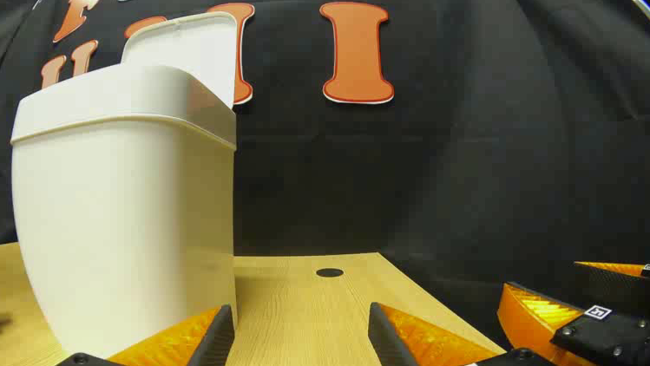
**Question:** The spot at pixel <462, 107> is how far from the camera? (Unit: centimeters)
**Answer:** That's 61 cm.

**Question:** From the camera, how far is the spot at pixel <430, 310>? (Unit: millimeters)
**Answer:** Roughly 357 mm.

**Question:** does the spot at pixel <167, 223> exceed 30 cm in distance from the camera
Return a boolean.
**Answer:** False

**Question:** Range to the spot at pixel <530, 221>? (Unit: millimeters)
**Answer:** The camera is 548 mm from the spot at pixel <530, 221>.

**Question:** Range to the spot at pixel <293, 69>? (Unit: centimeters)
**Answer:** The camera is 58 cm from the spot at pixel <293, 69>.

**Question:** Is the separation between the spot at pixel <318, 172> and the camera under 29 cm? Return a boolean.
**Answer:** False

